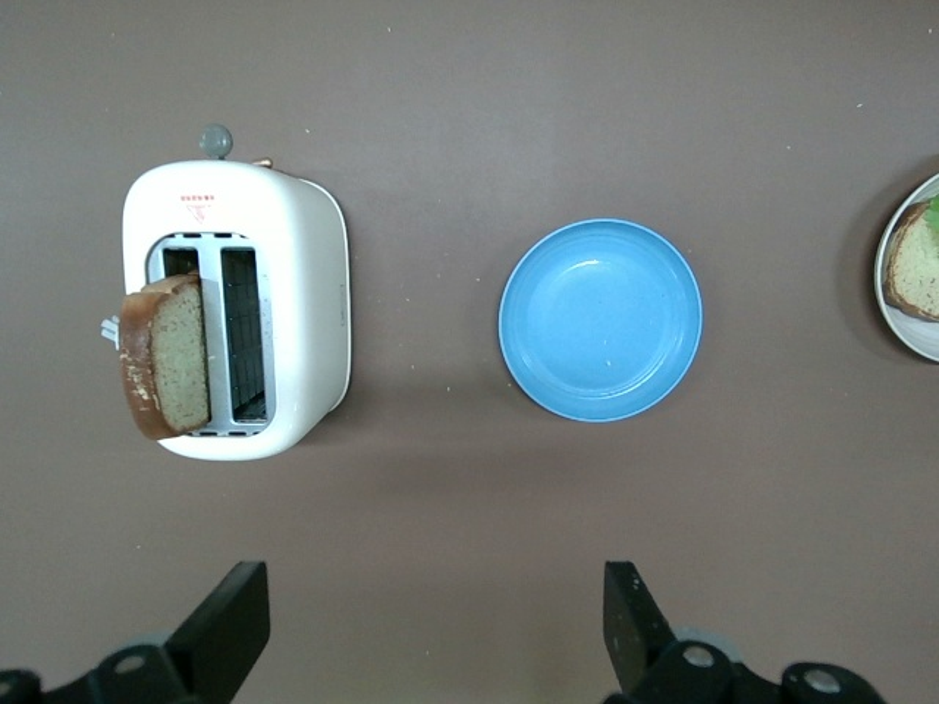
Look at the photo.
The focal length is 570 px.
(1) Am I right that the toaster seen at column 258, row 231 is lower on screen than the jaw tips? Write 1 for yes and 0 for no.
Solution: 0.
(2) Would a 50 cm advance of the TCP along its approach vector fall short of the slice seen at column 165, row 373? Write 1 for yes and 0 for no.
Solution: 0
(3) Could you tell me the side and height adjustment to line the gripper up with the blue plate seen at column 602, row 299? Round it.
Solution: 14 cm right, 8 cm up.
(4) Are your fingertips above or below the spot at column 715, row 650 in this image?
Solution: Above.
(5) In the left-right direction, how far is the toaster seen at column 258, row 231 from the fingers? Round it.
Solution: 14 cm left.
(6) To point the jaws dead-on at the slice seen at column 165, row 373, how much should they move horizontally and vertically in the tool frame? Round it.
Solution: 19 cm left, 3 cm up.
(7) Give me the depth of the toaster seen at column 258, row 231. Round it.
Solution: Approximately 40 cm.
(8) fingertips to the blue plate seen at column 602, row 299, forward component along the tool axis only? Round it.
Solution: Approximately 41 cm.
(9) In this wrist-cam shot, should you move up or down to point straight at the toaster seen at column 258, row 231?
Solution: Up.
